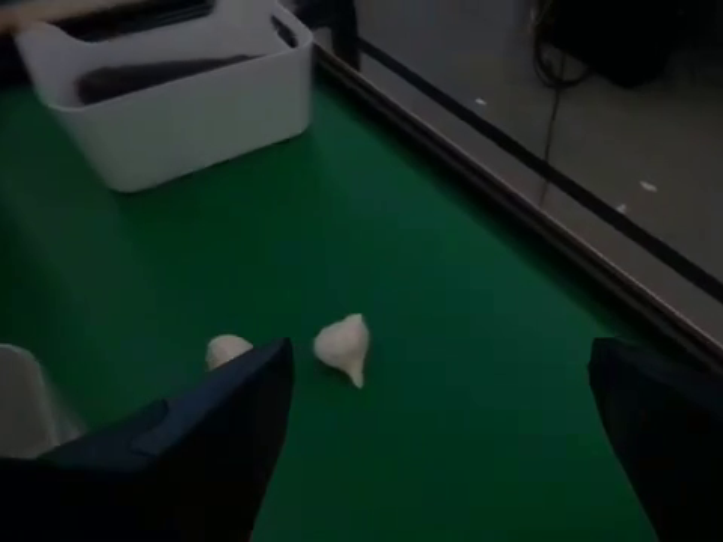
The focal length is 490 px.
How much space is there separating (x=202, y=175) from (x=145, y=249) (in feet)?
0.27

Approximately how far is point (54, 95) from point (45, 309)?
0.542ft

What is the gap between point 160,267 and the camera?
35.0cm

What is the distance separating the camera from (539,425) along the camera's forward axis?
10.55 inches

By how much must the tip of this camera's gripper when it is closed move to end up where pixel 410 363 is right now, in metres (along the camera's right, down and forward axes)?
(0.011, 0.037, 0.189)

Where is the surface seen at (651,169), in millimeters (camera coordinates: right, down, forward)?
(1012, -356, 1620)

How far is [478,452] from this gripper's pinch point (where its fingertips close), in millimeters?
178

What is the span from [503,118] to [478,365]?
169.3 cm

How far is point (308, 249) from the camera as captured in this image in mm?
358

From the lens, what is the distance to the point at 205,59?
0.45 metres

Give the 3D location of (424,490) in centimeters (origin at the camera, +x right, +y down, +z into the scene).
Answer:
(3.3, 11.4, 25.0)

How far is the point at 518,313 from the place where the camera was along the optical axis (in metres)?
0.32

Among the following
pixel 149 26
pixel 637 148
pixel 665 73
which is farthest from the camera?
pixel 665 73

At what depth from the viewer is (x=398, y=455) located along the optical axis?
0.26 metres

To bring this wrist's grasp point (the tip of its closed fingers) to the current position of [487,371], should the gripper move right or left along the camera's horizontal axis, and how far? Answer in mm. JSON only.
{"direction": "right", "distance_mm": 57}

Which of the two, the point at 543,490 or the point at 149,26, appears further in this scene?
the point at 149,26

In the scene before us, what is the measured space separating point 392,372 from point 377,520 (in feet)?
0.27

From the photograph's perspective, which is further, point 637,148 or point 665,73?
point 665,73

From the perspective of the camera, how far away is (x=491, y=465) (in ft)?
0.84

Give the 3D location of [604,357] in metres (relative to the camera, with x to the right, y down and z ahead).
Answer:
(0.051, 0.018, 0.098)

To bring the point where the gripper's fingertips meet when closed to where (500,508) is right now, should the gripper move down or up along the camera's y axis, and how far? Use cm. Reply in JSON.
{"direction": "down", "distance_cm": 10.2}

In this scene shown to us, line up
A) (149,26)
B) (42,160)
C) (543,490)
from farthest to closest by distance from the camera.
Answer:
(149,26)
(42,160)
(543,490)

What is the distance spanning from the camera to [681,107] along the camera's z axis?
6.028 ft

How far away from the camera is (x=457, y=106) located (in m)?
1.85

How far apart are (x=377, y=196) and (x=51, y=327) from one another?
23.8 centimetres

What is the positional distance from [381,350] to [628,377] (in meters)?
0.22
